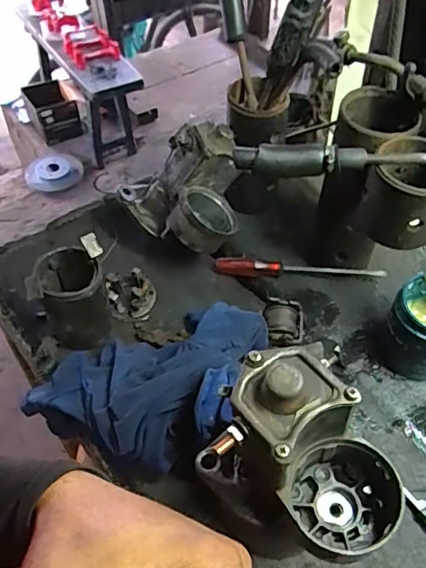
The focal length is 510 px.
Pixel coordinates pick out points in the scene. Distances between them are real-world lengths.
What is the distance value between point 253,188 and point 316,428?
48.9 cm

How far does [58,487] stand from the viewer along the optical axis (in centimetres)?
23.6

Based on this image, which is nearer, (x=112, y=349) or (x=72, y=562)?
(x=72, y=562)

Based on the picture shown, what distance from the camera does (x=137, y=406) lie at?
1.685 feet

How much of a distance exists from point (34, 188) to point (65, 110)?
0.46 meters

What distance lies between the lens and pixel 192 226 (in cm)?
65.4

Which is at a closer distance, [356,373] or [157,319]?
[356,373]

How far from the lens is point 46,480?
0.24 meters

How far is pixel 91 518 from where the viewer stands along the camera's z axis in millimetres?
212

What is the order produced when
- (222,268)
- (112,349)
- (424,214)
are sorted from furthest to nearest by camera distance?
(222,268) > (112,349) > (424,214)

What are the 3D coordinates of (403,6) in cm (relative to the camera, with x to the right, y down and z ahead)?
(24.0, -34.7, 66.1)

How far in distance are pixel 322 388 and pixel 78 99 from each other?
2.68 metres

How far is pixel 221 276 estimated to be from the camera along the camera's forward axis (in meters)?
0.73

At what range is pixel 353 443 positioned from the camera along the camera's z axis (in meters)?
0.35

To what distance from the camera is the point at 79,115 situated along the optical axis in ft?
8.90

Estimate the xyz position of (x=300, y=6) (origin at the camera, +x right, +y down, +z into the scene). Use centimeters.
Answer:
(9.0, -27.8, 54.0)

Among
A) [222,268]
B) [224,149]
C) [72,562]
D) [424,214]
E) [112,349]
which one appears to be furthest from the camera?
[222,268]

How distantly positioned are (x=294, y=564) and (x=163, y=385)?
226 mm

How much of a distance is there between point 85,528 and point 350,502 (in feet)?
0.79

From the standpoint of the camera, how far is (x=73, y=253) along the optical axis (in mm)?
649

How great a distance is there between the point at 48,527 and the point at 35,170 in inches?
105.91

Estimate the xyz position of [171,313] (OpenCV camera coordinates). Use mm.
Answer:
(-55, 41, 700)

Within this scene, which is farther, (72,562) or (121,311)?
(121,311)
